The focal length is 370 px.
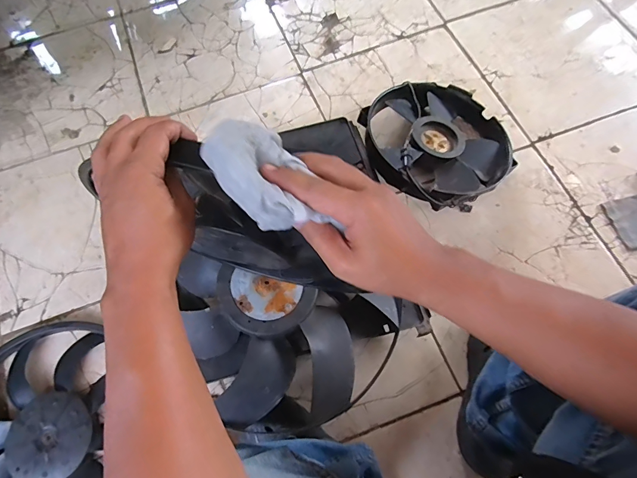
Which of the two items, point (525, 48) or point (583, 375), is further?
point (525, 48)

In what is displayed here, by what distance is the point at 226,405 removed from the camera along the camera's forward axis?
1.872ft

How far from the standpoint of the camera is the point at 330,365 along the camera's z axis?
608 mm

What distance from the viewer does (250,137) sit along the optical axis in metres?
0.28

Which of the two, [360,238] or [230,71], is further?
[230,71]

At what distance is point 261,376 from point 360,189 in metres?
0.43

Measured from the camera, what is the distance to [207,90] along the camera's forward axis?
898 mm

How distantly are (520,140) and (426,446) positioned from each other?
66.8 centimetres

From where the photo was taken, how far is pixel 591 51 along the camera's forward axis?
932 millimetres

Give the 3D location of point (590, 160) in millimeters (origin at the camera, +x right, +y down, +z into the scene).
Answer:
(579, -168, 854)

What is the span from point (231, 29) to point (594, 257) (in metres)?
0.99

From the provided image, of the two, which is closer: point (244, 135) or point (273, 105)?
point (244, 135)

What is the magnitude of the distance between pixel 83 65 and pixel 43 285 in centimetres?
56.2

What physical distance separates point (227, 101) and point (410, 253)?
76.1cm

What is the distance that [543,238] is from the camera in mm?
786

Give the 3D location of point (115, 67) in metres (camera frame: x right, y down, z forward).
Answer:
(-0.515, -0.435, 0.895)

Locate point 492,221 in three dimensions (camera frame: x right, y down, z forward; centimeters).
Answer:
(35.2, -3.6, 79.5)

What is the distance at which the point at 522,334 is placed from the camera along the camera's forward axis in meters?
0.28

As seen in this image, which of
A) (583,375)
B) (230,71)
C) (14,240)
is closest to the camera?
(583,375)

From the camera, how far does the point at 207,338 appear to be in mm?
618

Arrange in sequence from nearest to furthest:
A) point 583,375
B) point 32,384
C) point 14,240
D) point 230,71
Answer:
point 583,375 → point 32,384 → point 14,240 → point 230,71

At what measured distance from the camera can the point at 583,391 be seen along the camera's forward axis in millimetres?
273

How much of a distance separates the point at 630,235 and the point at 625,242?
0.02 meters
